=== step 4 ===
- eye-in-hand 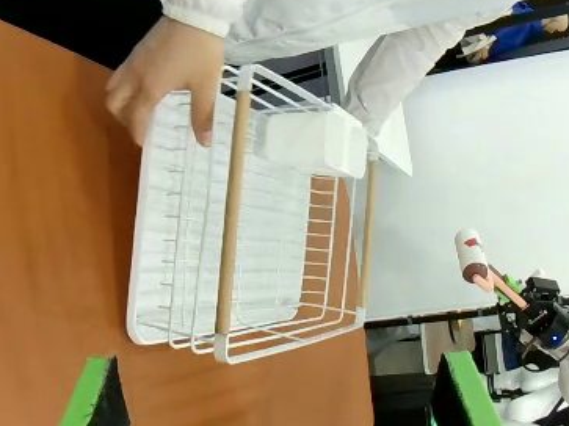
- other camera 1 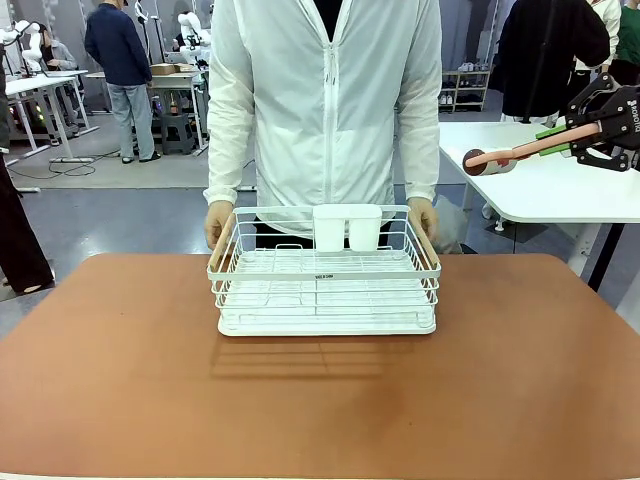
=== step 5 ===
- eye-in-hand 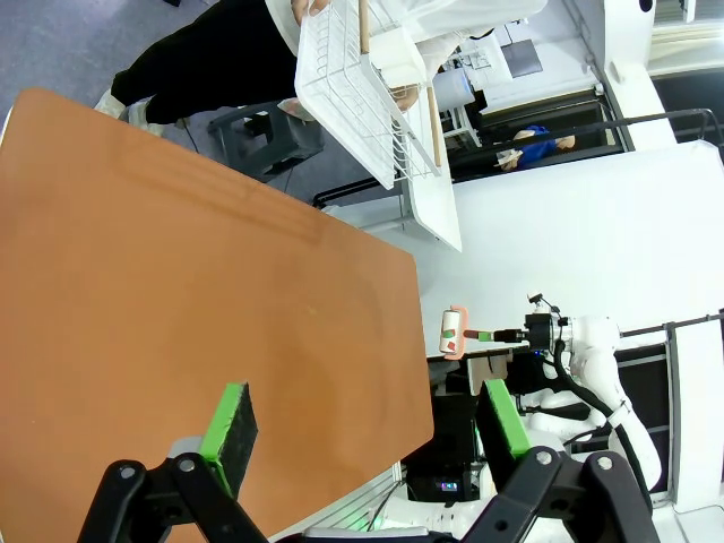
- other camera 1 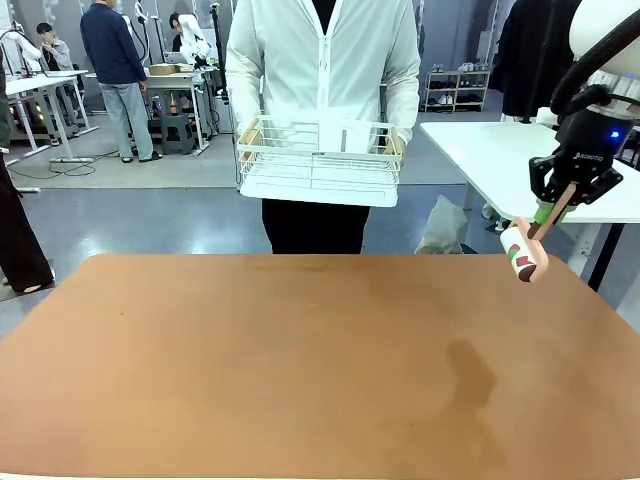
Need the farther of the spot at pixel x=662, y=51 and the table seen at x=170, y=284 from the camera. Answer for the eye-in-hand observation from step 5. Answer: the spot at pixel x=662, y=51
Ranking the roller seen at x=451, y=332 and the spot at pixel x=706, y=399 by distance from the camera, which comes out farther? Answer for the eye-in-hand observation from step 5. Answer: the spot at pixel x=706, y=399
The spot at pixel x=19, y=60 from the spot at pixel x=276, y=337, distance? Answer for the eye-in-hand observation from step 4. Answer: about 562 millimetres
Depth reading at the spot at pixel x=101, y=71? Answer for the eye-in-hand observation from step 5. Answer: about 1163 millimetres
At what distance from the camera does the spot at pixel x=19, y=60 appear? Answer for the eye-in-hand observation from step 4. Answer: about 527 millimetres
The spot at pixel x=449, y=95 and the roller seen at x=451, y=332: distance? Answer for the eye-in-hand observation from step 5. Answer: about 2080 millimetres
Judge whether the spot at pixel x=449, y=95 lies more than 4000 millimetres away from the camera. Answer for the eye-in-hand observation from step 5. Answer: no
